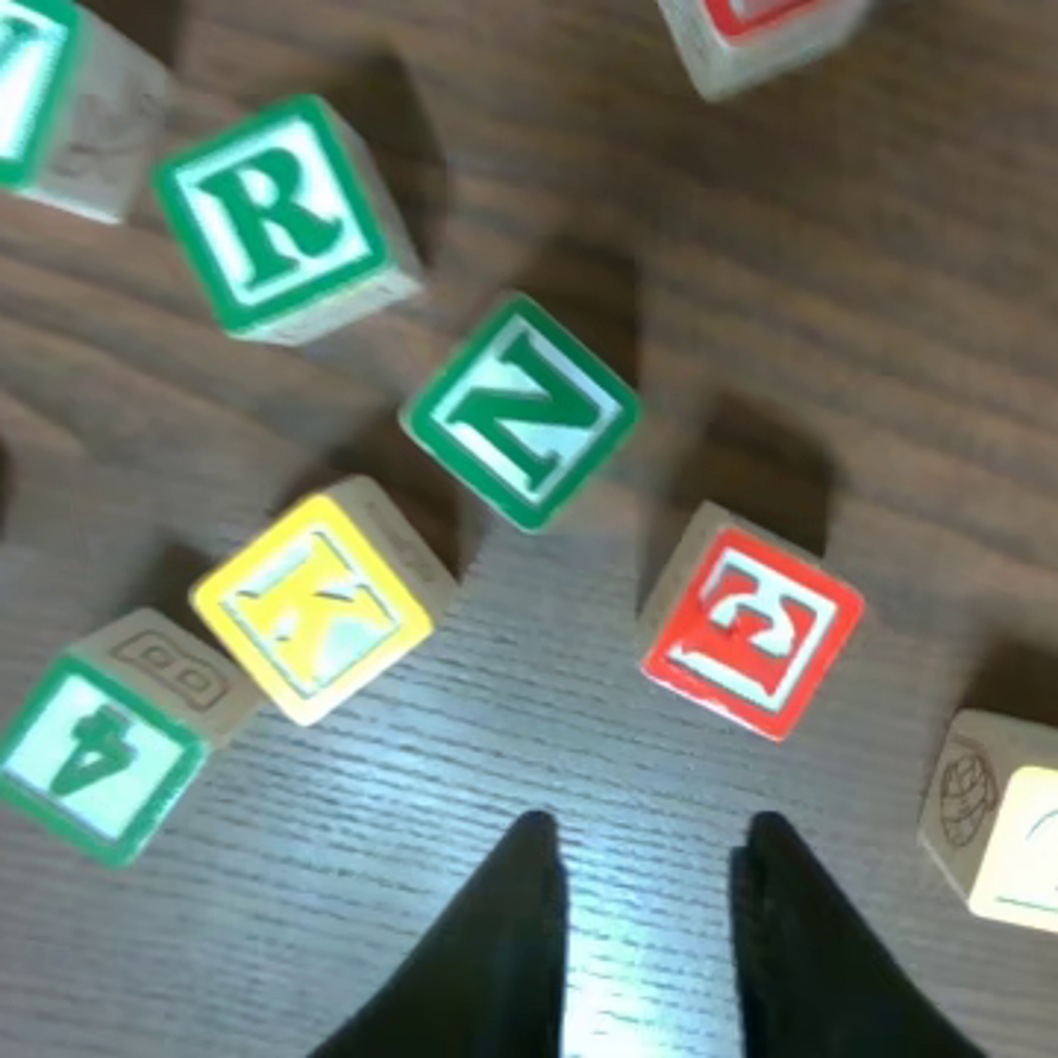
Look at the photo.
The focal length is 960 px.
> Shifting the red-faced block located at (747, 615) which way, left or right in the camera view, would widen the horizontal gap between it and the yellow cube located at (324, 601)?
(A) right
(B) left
A
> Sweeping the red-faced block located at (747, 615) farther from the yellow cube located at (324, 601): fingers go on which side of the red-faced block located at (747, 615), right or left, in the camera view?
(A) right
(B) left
B
